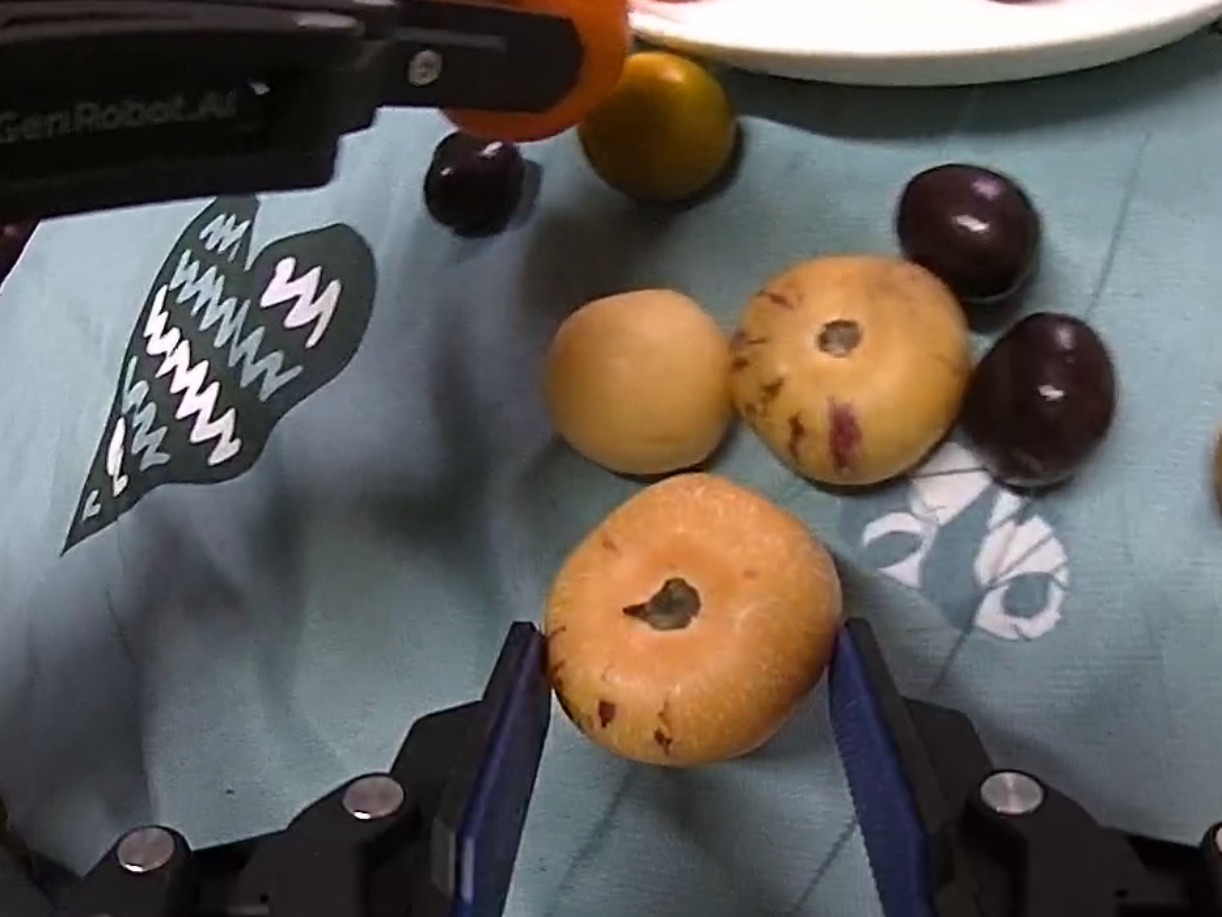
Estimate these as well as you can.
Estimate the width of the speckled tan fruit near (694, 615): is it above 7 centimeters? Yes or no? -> no
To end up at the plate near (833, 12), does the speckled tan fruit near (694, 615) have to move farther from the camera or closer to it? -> farther
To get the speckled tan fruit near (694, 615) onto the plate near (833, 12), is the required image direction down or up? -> up
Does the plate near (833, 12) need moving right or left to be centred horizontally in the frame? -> left
